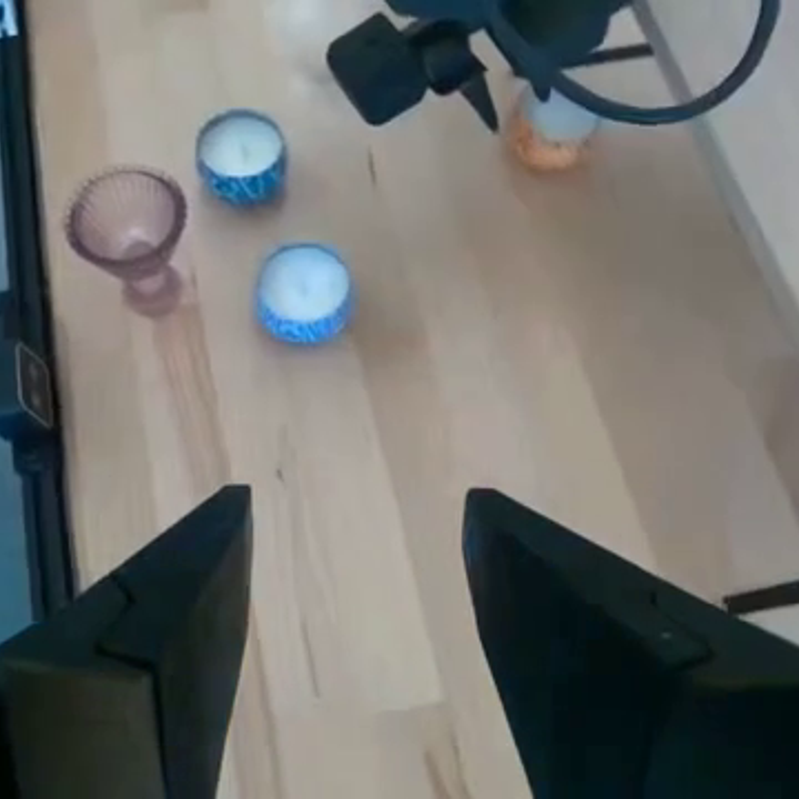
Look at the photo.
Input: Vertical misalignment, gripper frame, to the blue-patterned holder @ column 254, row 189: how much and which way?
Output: Up by 1.6 centimetres.
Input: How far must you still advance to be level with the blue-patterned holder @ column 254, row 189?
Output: Around 40.7 centimetres.
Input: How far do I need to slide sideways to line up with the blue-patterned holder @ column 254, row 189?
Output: Left by 4.1 centimetres.
